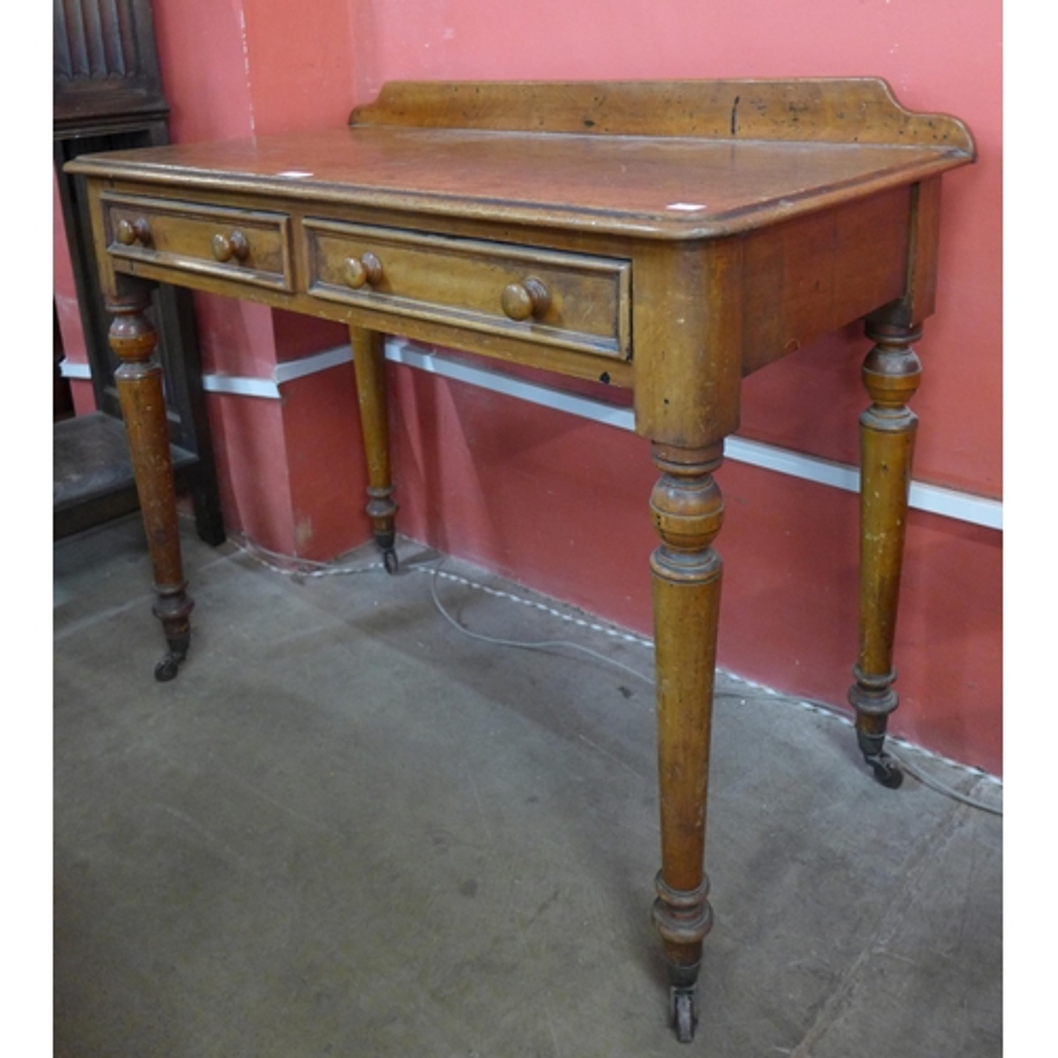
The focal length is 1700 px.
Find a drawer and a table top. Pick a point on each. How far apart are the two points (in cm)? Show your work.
Drawer: pixel (477, 284), depth ≈ 172.6 cm
Table top: pixel (585, 163), depth ≈ 189.4 cm
Offset in the image plane ≈ 19.6 cm
Depth offset = 189.4 − 172.6 = 16.8 cm
Total distance = √(offset in the image plane² + depth offset²) = √(19.6² + 16.8²) = 25.8 cm
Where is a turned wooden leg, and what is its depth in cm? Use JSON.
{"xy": [684, 703], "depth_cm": 170.6}
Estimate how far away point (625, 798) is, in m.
2.136
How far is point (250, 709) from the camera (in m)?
2.365
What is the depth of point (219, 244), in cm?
200.6
